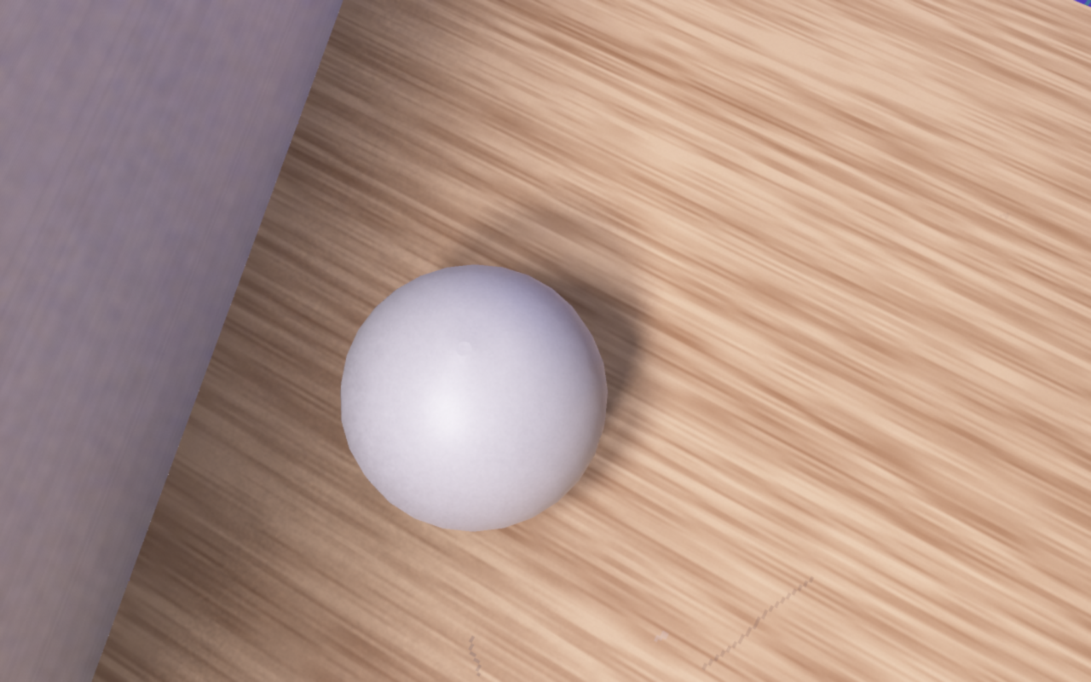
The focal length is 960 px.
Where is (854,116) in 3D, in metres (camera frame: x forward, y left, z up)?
(0.265, -0.086, 0.062)

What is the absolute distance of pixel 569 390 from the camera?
0.186 metres

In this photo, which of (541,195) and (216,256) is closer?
(216,256)

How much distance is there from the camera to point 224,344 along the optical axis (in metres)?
0.241

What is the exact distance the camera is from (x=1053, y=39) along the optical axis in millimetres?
275

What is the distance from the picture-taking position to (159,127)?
194 millimetres

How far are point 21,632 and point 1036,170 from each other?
26.4 cm

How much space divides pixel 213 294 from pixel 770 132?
0.153 m

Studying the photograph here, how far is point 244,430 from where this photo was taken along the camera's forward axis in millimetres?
233

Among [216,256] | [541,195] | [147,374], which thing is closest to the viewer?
[147,374]

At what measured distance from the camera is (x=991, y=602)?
21.7 centimetres

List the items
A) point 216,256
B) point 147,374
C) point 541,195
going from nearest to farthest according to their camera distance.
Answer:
point 147,374 < point 216,256 < point 541,195

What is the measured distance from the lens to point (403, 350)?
0.182 m

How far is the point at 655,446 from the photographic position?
231mm

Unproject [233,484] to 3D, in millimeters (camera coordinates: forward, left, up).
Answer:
(228, 74, -34)

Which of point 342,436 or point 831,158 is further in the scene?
point 831,158

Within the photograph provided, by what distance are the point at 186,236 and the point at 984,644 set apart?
0.200 meters

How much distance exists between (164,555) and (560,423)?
10.4 cm

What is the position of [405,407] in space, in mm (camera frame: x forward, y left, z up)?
(180, 26, -13)

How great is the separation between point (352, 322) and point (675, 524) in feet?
0.310

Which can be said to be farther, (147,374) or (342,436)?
(342,436)

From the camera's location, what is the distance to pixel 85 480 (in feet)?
0.633
